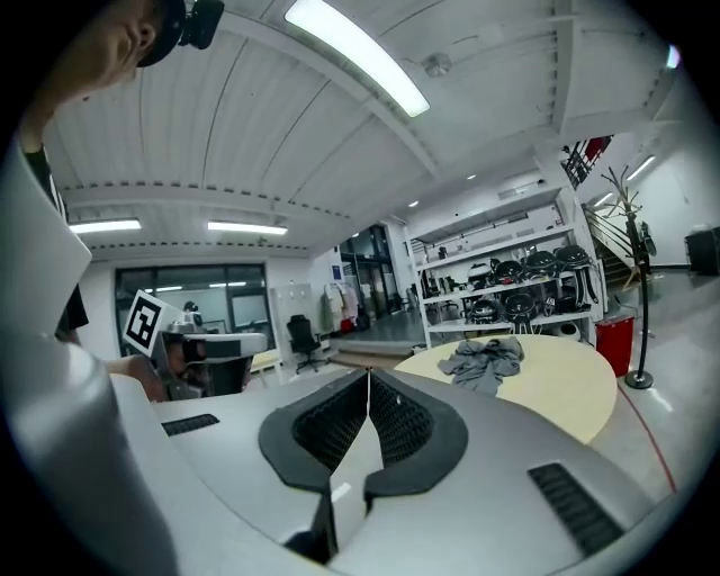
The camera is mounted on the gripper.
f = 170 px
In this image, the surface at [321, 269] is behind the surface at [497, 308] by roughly 3.24 m.
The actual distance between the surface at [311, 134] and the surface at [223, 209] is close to 1.85 m.
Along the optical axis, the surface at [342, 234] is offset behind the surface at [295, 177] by 1.73 m.
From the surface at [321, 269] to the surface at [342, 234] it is 1.66 m.
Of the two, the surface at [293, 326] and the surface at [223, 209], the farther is the surface at [293, 326].
